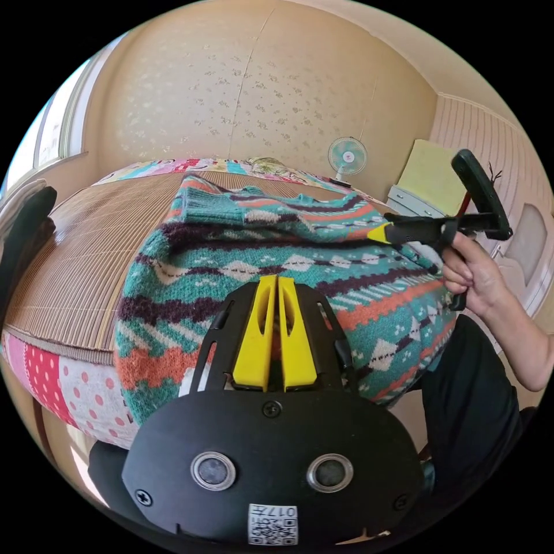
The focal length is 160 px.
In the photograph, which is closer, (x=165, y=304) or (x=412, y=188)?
(x=165, y=304)

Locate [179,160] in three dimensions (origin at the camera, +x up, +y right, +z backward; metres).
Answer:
(1.250, -1.016, -1.173)

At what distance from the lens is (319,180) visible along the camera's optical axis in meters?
1.423

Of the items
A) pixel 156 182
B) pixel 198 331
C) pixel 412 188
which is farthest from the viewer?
pixel 412 188

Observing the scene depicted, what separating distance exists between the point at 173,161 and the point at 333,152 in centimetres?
161.9

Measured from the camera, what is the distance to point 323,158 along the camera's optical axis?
5.181 feet

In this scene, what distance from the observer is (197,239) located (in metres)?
0.211

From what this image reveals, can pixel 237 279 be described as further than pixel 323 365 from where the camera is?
Yes

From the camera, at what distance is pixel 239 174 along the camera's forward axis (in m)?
0.856

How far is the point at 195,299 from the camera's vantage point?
14.8 centimetres

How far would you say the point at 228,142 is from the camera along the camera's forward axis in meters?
1.275

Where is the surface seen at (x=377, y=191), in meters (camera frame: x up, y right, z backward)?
(1.399, 1.497, -1.990)

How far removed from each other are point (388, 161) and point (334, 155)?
44.50 inches

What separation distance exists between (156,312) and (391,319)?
0.923 ft

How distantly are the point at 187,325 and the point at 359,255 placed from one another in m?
0.320

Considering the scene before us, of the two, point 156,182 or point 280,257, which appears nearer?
point 280,257

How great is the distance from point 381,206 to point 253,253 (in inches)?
55.67

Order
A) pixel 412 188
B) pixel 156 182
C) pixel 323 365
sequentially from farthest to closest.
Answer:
pixel 412 188, pixel 156 182, pixel 323 365

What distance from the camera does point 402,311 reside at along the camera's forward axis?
208 mm

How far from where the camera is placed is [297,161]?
1.570 m

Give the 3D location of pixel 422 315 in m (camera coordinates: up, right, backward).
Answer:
(-0.054, 0.240, -0.209)

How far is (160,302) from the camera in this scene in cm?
13.4

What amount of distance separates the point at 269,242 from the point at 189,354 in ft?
0.669
